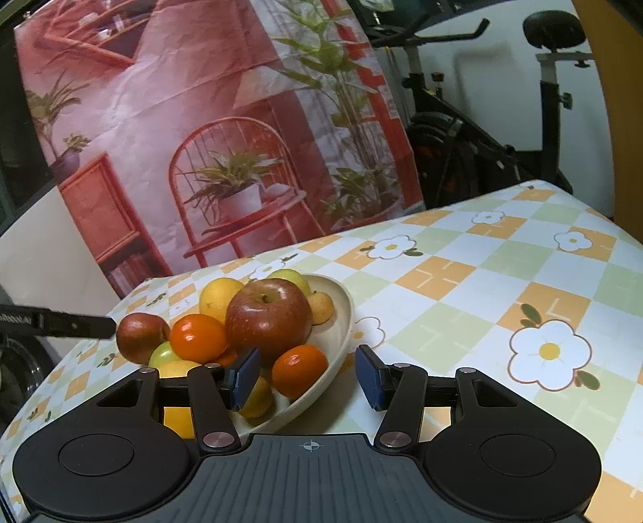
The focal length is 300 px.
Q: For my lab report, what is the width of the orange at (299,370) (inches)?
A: Approximately 1.0 in.
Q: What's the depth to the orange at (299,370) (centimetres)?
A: Estimated at 16.8 cm.
